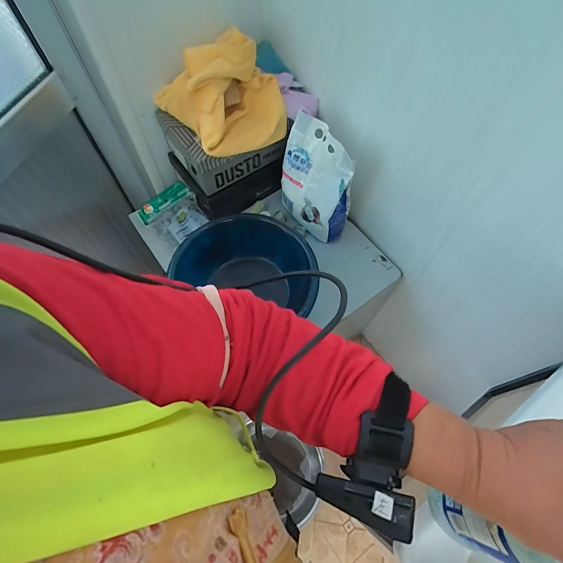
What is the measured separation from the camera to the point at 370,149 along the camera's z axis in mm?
796

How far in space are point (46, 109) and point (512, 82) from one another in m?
0.82

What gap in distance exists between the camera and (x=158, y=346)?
18.8 cm

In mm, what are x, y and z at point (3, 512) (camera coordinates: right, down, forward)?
(-87, 72, 107)

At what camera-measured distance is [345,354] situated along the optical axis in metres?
0.27

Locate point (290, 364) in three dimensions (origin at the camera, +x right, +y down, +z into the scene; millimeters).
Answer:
(6, 55, 227)

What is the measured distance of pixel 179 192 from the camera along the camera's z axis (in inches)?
36.87

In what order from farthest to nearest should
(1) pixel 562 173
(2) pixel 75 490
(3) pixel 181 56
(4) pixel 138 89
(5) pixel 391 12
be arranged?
(4) pixel 138 89 > (3) pixel 181 56 > (5) pixel 391 12 > (1) pixel 562 173 > (2) pixel 75 490

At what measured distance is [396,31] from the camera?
2.068 feet

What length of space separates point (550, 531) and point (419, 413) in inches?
3.47

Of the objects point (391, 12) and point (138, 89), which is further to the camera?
point (138, 89)

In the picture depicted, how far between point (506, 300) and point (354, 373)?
599 mm

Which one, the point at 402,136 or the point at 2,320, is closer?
the point at 2,320

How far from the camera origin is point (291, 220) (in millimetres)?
969

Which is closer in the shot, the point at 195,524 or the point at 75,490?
the point at 75,490

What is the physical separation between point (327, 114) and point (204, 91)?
1.016ft

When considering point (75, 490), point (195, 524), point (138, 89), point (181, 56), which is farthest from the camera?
point (138, 89)

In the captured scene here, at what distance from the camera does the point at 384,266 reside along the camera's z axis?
0.92m

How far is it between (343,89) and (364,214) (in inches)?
12.07

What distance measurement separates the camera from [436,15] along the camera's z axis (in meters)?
0.54

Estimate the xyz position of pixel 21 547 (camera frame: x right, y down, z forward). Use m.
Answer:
(-0.083, 0.085, 0.109)

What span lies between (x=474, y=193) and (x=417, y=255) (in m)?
0.25

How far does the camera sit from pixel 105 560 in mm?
133
